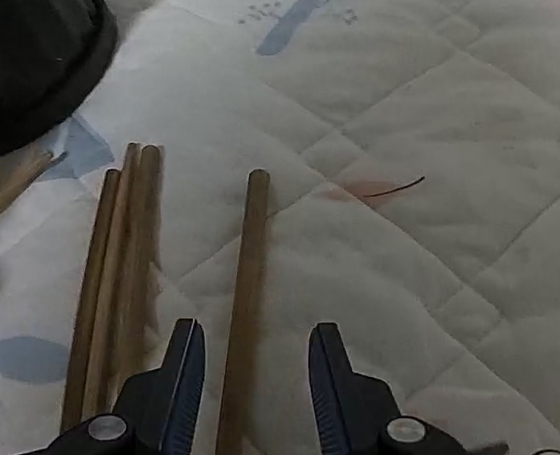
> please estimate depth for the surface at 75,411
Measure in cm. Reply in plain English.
The distance from the camera to the surface at 75,411 comes out to 14.5 cm.
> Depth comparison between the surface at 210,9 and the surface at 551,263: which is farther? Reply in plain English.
Of the surface at 210,9 and the surface at 551,263, the one farther from the camera is the surface at 210,9.
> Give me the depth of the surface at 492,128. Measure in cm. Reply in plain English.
Relative to the camera, the surface at 492,128 sits at a depth of 16.4 cm.
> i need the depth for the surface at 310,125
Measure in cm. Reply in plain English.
From the lens, the surface at 310,125 is about 18.1 cm away.
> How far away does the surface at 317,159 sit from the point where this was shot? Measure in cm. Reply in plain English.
The estimated depth of the surface at 317,159 from the camera is 17.4 cm.
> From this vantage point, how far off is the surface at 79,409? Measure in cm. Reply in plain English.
The distance from the camera to the surface at 79,409 is 14.6 cm.
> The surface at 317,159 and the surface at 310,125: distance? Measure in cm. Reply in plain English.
The straight-line distance between the surface at 317,159 and the surface at 310,125 is 1.6 cm.
